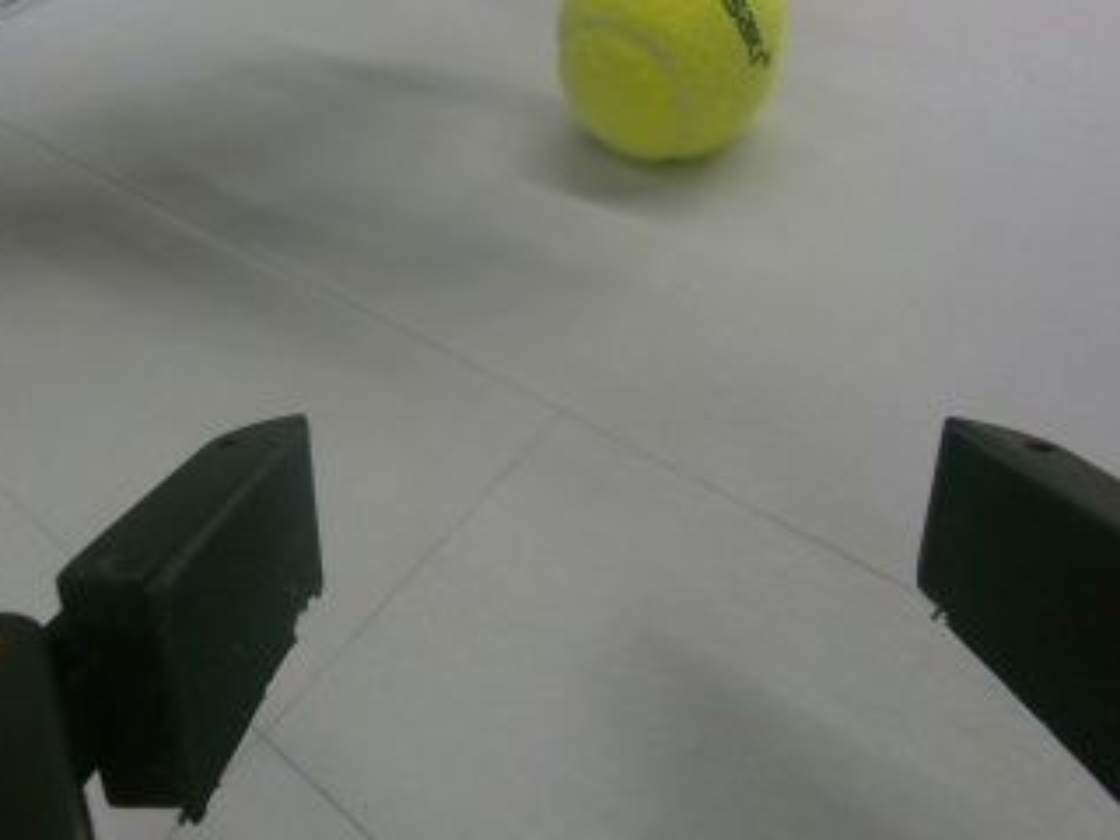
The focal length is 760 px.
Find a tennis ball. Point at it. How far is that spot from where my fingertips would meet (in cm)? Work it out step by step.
Where the fingertips would meet: pixel (608, 463), depth ≈ 11.2 cm
Tennis ball: pixel (666, 61), depth ≈ 20.4 cm
Forward = object depth - fingertip depth = 20.4 - 11.2 = 9.2 cm
Right of the fingertips ≈ 2.3 cm
Down from the fingertips ≈ -10.3 cm
Distance = sqrt(forward^2 + right^2 + down^2) = sqrt(9.2^2 + 2.3^2 + (-10.3)^2) = 14.0 cm
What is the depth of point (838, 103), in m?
0.26
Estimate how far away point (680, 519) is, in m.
0.16
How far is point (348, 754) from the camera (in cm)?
13.5
